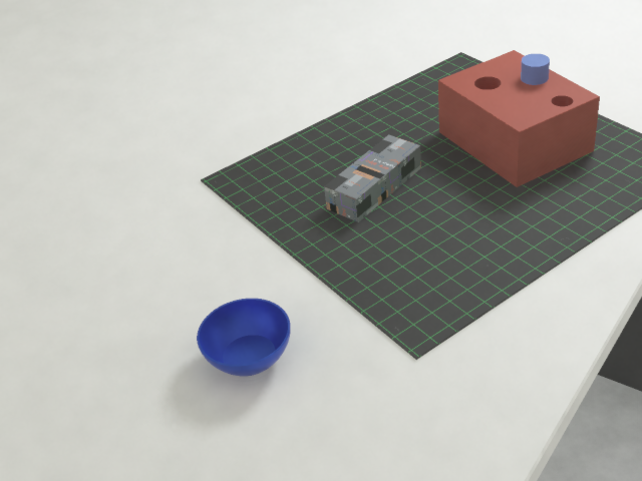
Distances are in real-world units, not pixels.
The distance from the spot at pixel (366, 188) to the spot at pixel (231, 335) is 22.2 centimetres.
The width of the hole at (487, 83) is 3.0 centimetres.
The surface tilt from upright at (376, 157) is 90 deg.
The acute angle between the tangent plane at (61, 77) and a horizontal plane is 0 deg.
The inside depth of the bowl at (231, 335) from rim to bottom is 3.1 centimetres.
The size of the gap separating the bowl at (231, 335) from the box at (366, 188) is 16.7 centimetres.
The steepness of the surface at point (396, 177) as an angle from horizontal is 90 deg.
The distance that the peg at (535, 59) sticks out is 2.3 centimetres.
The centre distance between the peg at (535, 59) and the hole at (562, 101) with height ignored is 5.7 centimetres.
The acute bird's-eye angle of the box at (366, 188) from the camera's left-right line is 50 deg.
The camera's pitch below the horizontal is 39 deg.
